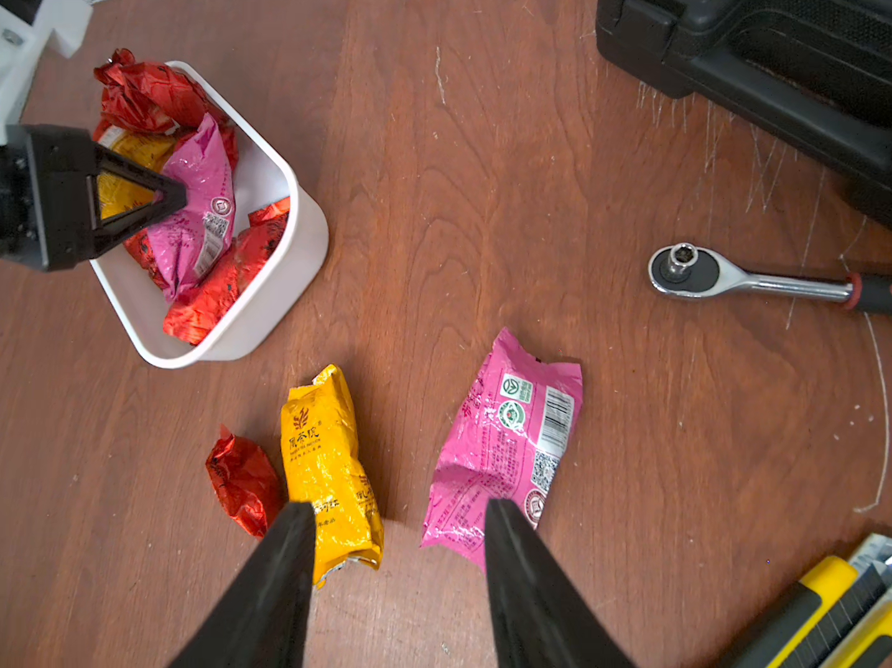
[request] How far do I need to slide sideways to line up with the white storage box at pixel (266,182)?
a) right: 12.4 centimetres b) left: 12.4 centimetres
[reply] b)
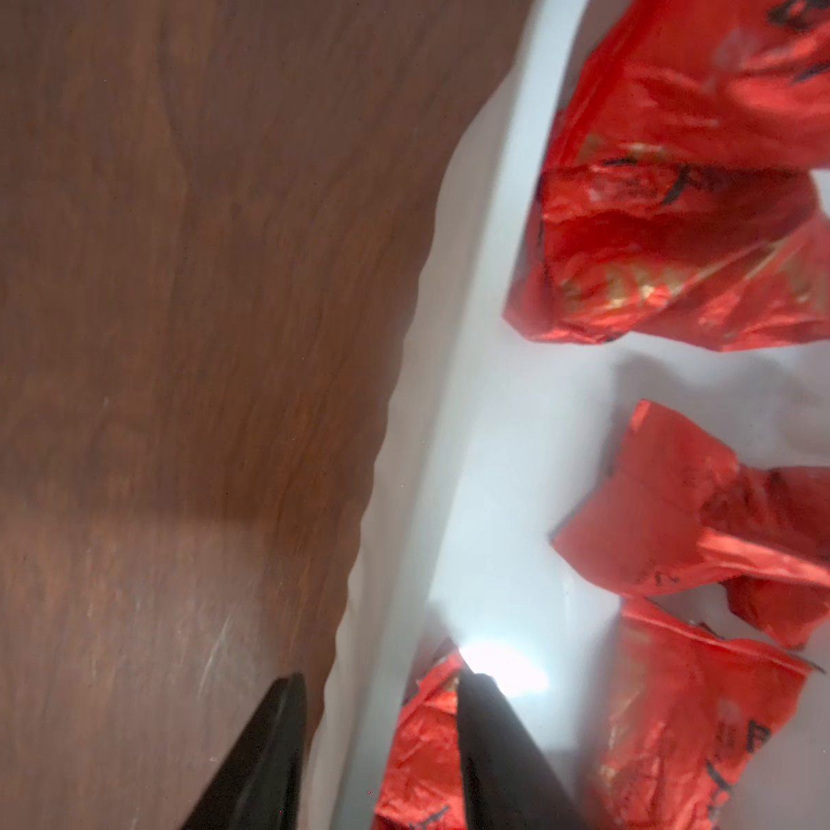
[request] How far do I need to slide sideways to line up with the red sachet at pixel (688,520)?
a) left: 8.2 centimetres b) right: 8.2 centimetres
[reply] b)
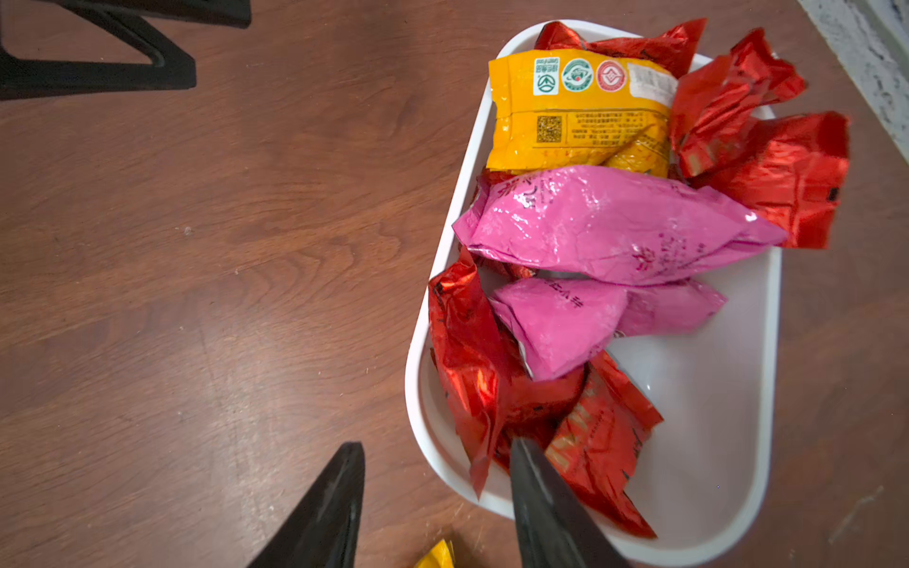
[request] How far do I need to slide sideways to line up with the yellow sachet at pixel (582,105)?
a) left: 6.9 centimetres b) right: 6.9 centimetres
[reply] b)
